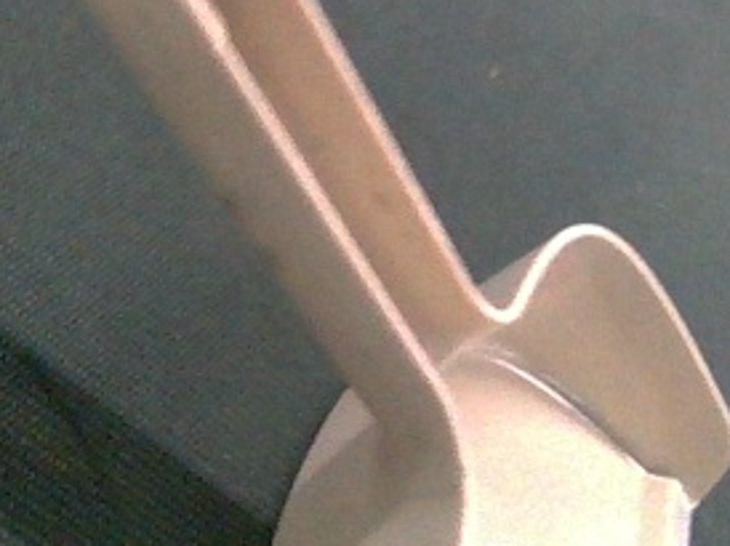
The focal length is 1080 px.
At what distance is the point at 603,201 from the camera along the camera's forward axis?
409 mm

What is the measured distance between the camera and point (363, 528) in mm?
195

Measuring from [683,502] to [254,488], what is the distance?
0.17 meters

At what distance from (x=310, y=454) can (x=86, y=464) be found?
5.6cm

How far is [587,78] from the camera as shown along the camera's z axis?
45.0cm

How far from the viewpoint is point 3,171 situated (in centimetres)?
20.5

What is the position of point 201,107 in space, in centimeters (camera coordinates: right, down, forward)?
(-2.2, -2.2, 14.0)

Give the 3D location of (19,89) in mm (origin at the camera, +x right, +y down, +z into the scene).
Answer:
(-71, -38, 216)

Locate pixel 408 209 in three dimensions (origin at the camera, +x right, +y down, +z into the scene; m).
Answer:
(0.008, -0.012, 0.188)

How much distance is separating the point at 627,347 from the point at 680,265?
0.14 meters

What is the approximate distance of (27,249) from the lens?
20.3 centimetres

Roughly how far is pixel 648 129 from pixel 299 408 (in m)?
0.29

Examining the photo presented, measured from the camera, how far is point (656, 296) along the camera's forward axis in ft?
0.99

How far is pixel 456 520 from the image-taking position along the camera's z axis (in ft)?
0.55

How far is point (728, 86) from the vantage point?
592mm

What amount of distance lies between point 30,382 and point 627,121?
0.33 meters

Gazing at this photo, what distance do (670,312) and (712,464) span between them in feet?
0.21

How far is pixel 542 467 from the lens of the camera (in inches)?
11.63
